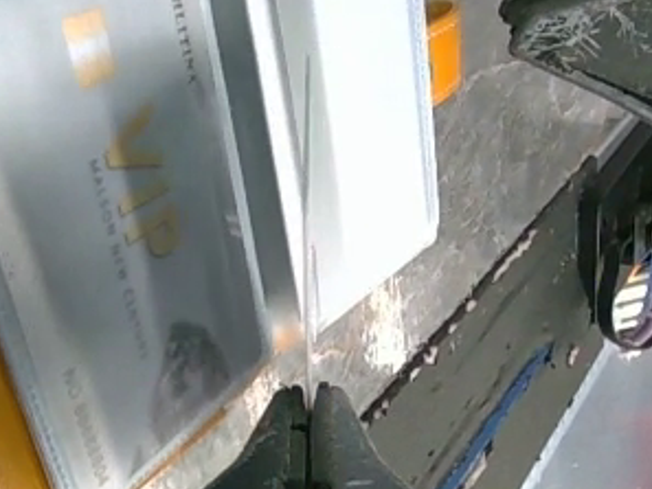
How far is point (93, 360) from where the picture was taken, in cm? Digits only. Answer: 14.4
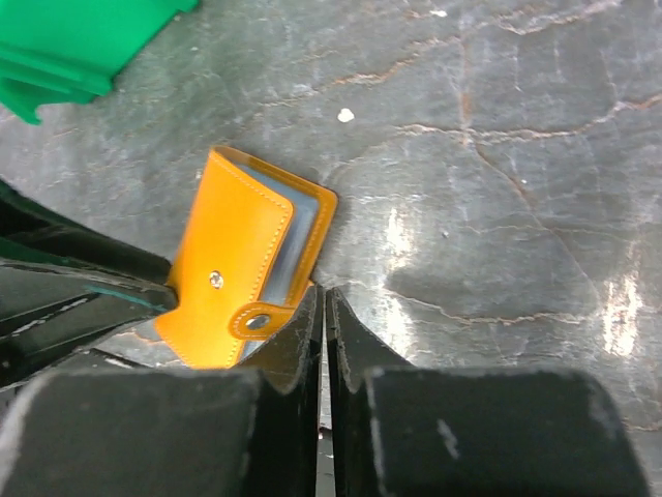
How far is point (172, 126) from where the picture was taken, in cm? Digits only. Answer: 24.6
